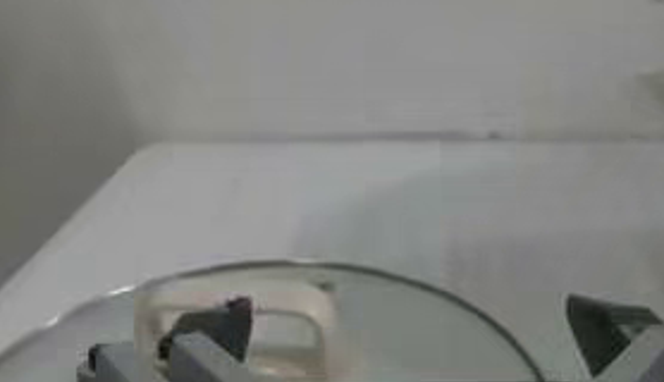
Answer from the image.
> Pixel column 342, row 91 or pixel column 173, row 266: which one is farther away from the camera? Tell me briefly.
Pixel column 342, row 91, by depth.
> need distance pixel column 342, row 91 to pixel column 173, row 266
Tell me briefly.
I'd say 10 inches.
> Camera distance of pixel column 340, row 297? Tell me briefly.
Close to 18 inches.
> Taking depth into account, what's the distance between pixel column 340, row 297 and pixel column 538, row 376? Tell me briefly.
5 inches or so.
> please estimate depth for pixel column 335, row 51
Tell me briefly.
The depth is 27 inches.
